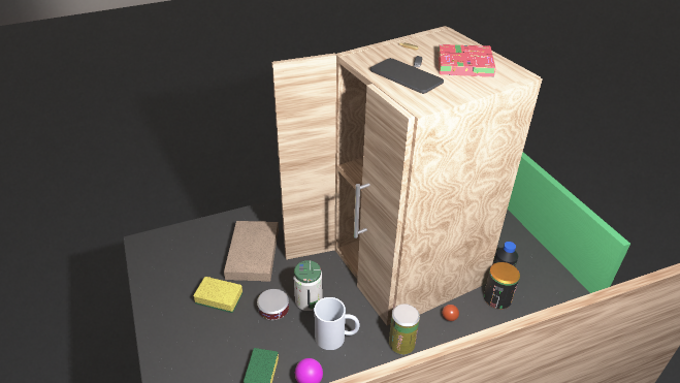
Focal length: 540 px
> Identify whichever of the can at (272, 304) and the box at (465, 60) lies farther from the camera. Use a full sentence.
Seen from the camera, of the can at (272, 304) and the box at (465, 60) the further one is the can.
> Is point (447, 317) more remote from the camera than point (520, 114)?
yes
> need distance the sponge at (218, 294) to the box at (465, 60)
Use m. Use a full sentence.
The 3D distance between the sponge at (218, 294) and the box at (465, 60) comes to 0.87 m.
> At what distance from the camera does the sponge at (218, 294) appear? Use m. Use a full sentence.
The photo places the sponge at (218, 294) at a depth of 1.48 m.
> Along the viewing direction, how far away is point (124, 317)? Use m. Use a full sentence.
The distance from the camera to point (124, 317) comes out to 2.32 m.
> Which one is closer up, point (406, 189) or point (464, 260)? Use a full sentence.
In the depth comparison of point (406, 189) and point (464, 260), the closer one is point (406, 189).
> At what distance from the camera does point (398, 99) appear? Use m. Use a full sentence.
The distance from the camera to point (398, 99) comes out to 1.10 m.
